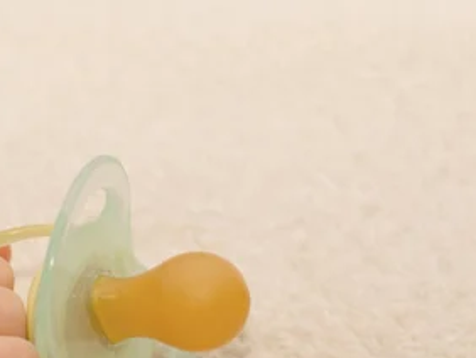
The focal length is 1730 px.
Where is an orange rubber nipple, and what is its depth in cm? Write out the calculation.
Pixel: (174, 303)
Edge pixels: (91, 309), (248, 298)
Size in the image = sqrt((248 - 91)**2 + (309 - 298)**2) = 157 px
True size ~ 2.4 cm
Depth = focal length * true size / size in the image = 1730 * 2.4 / 157 = 26.4 cm
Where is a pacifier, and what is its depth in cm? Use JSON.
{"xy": [122, 313], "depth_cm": 27.0}
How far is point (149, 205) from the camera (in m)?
0.320
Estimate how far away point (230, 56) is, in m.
0.334
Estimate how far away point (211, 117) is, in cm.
32.7
